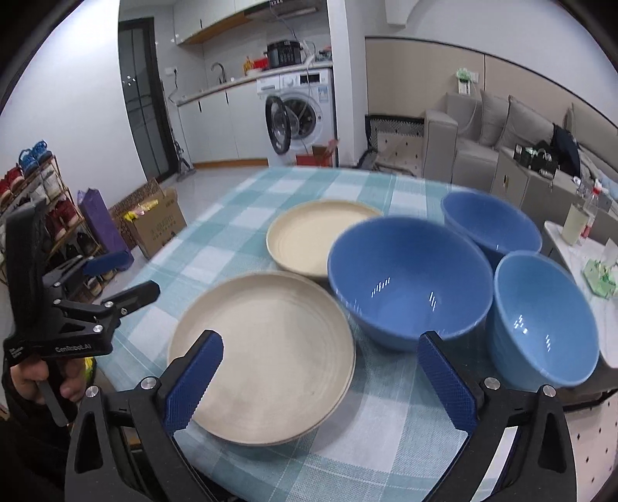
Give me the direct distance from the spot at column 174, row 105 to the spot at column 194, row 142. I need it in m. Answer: I'd say 0.546 m.
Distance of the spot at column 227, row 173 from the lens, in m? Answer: Around 2.074 m.
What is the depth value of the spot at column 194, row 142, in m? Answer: 2.118 m.
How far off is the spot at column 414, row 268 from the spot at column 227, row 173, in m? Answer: Close to 2.265 m.
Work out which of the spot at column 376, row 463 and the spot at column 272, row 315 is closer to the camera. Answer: Closer: the spot at column 376, row 463
